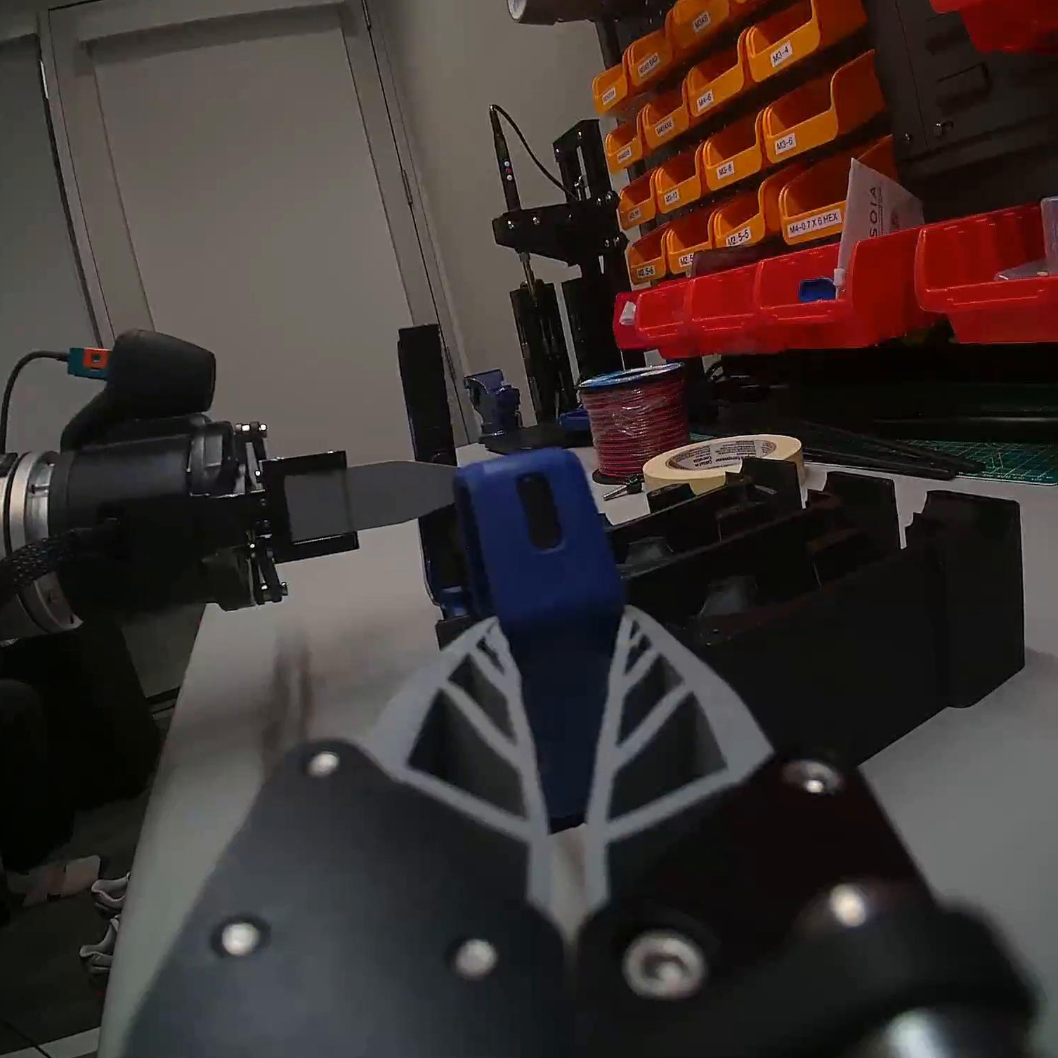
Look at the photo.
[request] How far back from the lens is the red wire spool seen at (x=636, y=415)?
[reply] 56.2 cm
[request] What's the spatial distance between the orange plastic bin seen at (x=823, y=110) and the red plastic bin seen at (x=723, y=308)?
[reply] 21.3 cm
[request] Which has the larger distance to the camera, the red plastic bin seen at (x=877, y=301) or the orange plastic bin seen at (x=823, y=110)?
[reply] the orange plastic bin
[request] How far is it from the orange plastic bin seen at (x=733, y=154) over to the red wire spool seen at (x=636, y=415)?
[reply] 34.3 cm
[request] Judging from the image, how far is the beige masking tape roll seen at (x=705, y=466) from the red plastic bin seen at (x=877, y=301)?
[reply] 17.3 cm
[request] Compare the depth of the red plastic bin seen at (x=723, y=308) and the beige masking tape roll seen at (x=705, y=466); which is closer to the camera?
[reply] the beige masking tape roll
